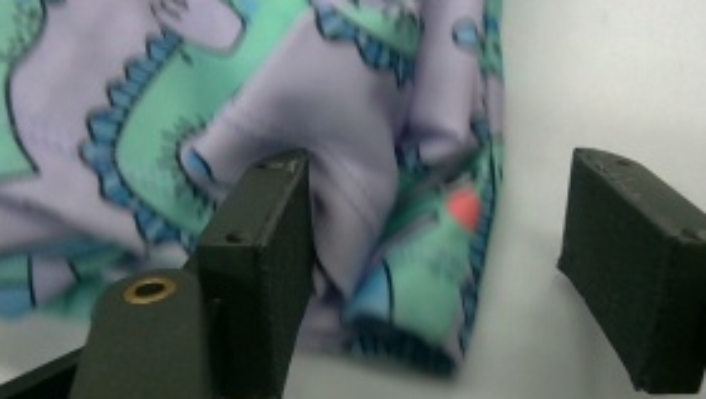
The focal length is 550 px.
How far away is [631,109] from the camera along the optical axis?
12.2cm

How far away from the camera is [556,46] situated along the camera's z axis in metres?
0.14

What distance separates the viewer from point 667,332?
6.9 centimetres

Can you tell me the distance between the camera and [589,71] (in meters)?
0.13

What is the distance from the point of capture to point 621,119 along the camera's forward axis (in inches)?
4.78

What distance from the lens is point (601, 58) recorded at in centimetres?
13.2

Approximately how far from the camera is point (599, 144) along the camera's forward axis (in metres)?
0.12
